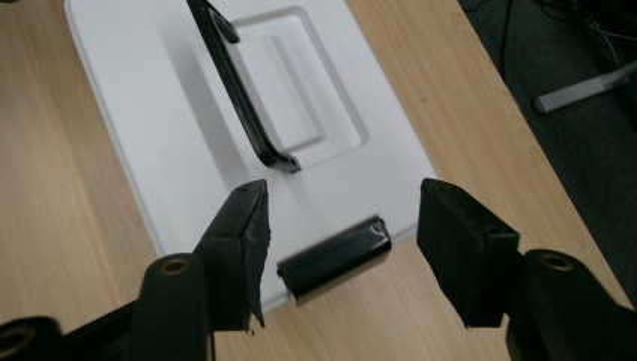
Q: Which is nearer to us in this shot, the spot at pixel column 437, row 310 or the spot at pixel column 72, row 214? Tell me briefly.
A: The spot at pixel column 72, row 214 is in front.
Q: closer to camera: the spot at pixel column 570, row 17 or the spot at pixel column 386, row 316? Tell me briefly.
A: The spot at pixel column 386, row 316 is in front.
Q: Tell me how far into the scene the spot at pixel column 116, row 187 sits, measured from the camera. (Unit: cm) Round it. Tell me briefly.
A: 31 cm from the camera.
Q: How far does the camera sit from the spot at pixel column 24, row 307? (Unit: cm) Round it. Tell me briefly.
A: 27 cm from the camera.
Q: Using depth, how far is the spot at pixel column 116, row 187 from the spot at pixel column 24, row 307? (Unit: cm) Round it. Tell me briefly.
A: About 12 cm, straight-line.
Q: Work out how far the spot at pixel column 90, row 229 is from the spot at pixel column 72, row 214. (Unit: cm) Round it. Tell me briefly.
A: That's roughly 2 cm.
